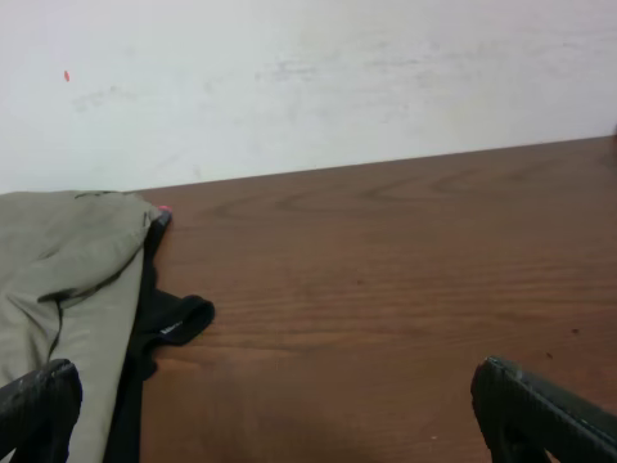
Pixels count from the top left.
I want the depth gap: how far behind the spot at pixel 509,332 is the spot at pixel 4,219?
Relative to the camera, the spot at pixel 4,219 is deeper than the spot at pixel 509,332 by 10.8 cm.

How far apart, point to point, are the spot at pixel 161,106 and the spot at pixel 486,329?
Taking depth into account, the spot at pixel 161,106 and the spot at pixel 486,329 are 46.7 cm apart.

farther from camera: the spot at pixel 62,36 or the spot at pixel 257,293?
Between the spot at pixel 62,36 and the spot at pixel 257,293, the object deeper in the scene is the spot at pixel 62,36.

